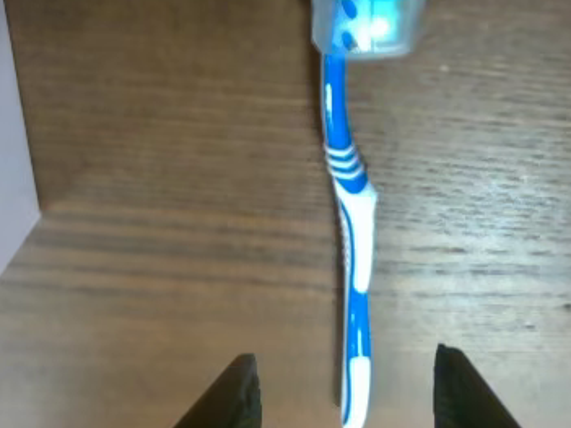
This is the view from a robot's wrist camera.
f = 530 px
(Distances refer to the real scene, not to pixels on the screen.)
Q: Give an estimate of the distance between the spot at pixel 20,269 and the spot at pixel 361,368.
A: 0.117 m
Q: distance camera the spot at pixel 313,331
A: 0.189 m
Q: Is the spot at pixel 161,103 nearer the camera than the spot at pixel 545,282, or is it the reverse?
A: the spot at pixel 161,103
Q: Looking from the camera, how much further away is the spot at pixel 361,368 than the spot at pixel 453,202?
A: 0.030 m
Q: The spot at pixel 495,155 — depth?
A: 0.147 m
